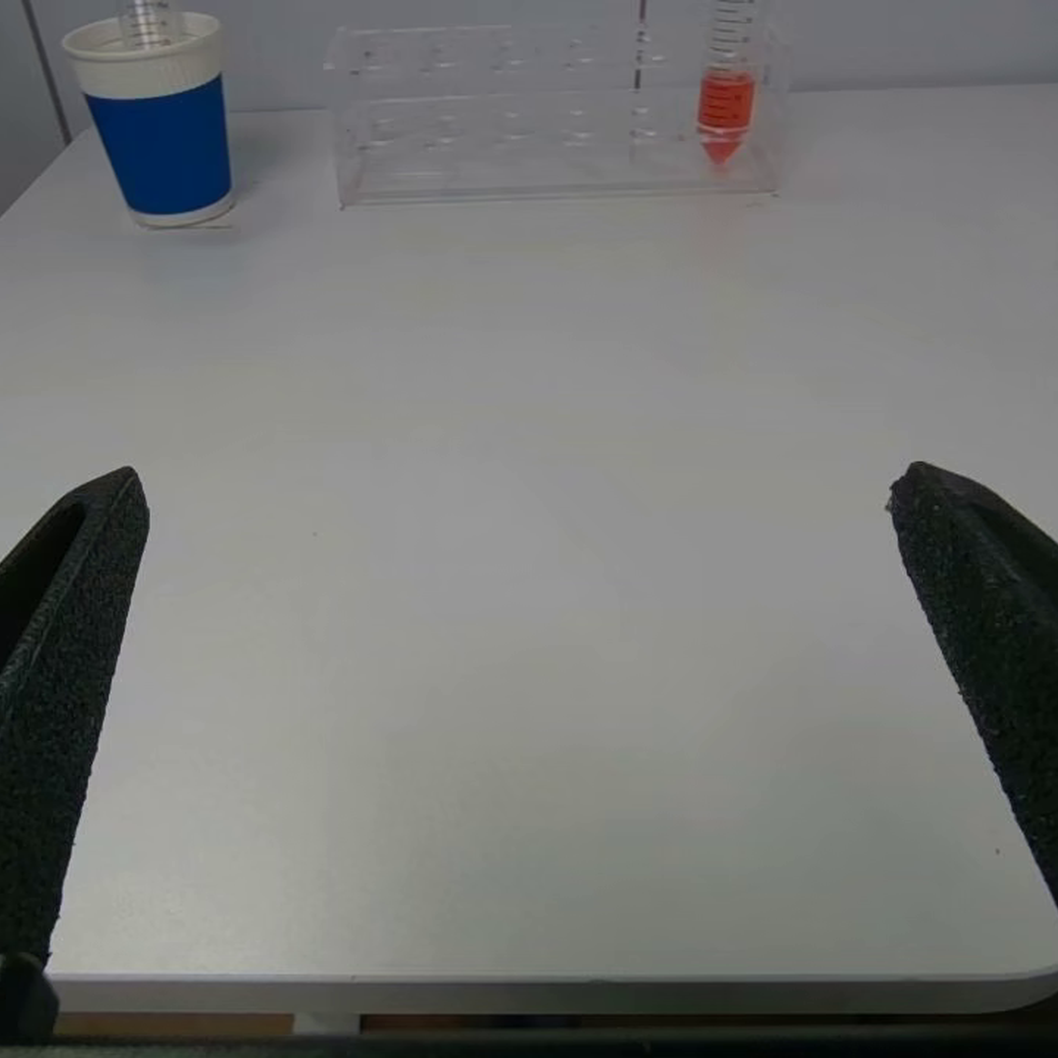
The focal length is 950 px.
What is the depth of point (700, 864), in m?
0.23
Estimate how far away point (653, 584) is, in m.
0.30
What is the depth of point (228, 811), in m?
0.25
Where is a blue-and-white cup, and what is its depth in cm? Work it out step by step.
Location: (153, 85)
Opposite edges: (97, 126), (225, 116)
Span in pixels = sqrt((225 - 97)**2 + (126 - 116)**2) = 128 px
Physical span ~ 6.5 cm
Depth = focal length * physical span / span in pixels = 950 * 6.5 / 128 = 48.2 cm
